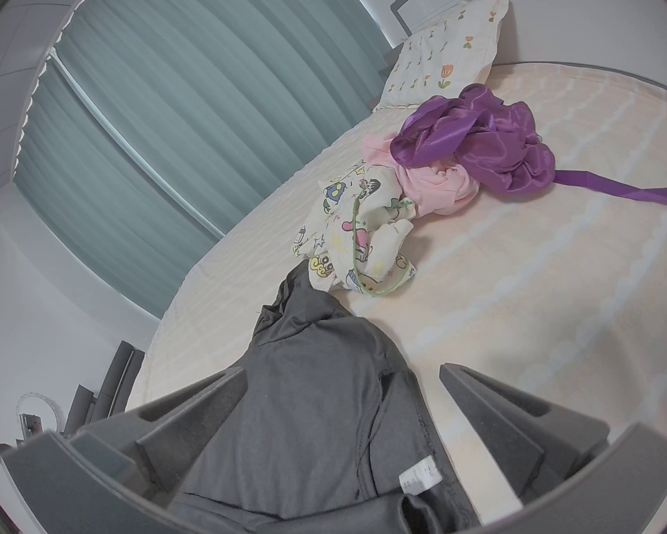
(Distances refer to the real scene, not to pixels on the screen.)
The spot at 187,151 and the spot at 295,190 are 103.3cm apart.
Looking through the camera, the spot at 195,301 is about 75.4cm away.
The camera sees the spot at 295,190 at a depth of 82.8cm.
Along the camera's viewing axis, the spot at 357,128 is 90.8cm out.
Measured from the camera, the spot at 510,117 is 17.2cm away.
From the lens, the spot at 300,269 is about 36.5cm away.
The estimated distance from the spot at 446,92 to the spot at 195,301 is 110.9cm.
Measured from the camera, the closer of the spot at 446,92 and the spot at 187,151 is the spot at 446,92.
